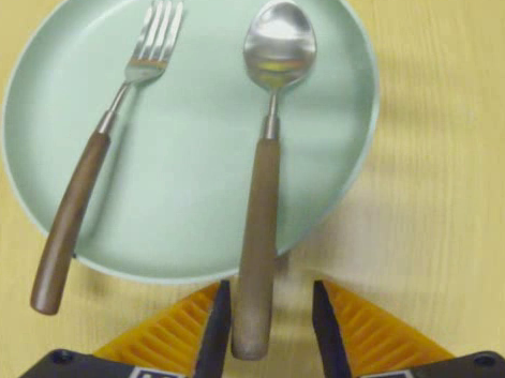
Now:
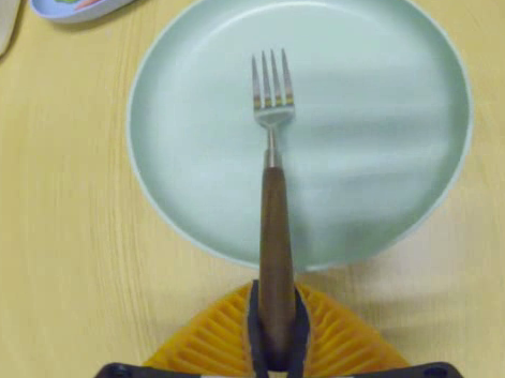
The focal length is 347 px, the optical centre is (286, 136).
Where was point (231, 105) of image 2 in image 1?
[113, 77]
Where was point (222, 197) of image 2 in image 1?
[68, 171]
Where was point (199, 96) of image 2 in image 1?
[90, 62]
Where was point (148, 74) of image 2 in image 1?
[52, 29]
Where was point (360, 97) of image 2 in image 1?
[244, 100]
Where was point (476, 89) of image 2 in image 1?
[394, 123]
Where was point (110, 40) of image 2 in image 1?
out of view
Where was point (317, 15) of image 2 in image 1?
[244, 0]
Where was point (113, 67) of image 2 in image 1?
[41, 16]
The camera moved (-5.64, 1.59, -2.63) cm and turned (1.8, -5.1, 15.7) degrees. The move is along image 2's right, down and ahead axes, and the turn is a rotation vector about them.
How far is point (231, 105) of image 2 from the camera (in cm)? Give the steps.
Match in image 1: (113, 77)
Lens distortion: too large to triangulate
Depth by eye ≈ 21.9 cm
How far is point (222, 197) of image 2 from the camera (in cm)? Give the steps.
Match in image 1: (68, 171)
Lens distortion: too large to triangulate
Depth by eye ≈ 19.6 cm
